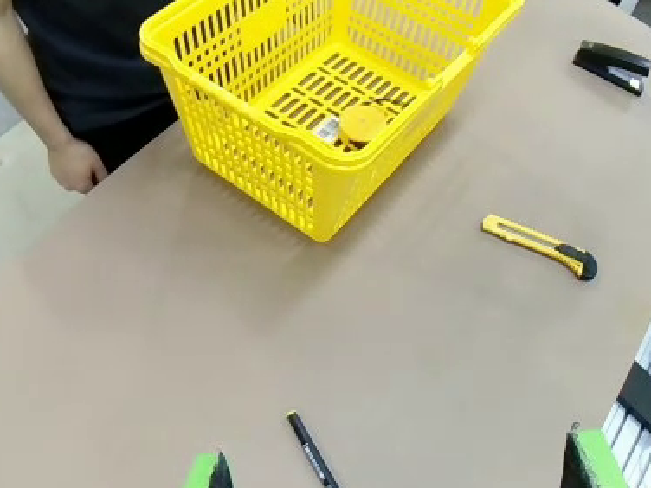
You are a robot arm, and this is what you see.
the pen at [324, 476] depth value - 0.534 metres
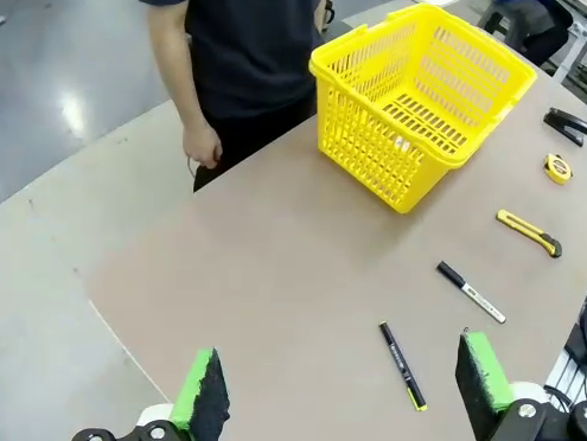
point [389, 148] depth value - 0.570 metres
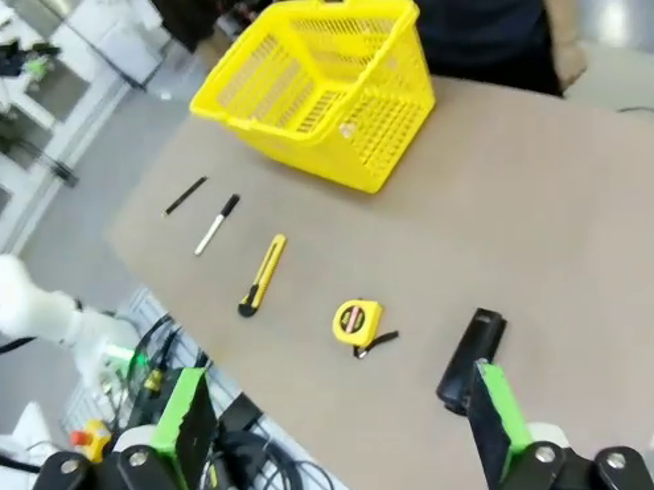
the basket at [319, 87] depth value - 0.908 metres
